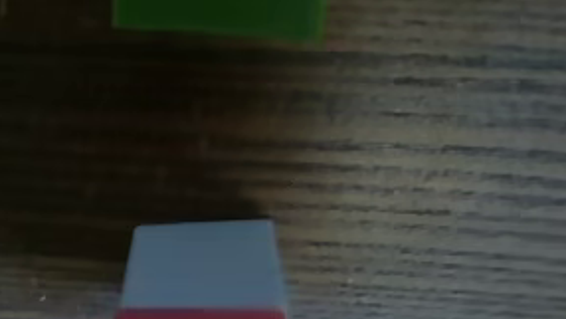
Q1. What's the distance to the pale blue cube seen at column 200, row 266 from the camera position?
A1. Approximately 106 millimeters.

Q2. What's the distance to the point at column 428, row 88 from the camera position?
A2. Approximately 115 millimeters.

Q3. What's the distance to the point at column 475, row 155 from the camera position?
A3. Approximately 121 millimeters.

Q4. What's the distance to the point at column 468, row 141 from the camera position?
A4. Approximately 119 millimeters.

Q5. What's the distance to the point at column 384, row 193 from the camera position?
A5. Approximately 121 millimeters.

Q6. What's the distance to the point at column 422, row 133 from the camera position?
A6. Approximately 118 millimeters.

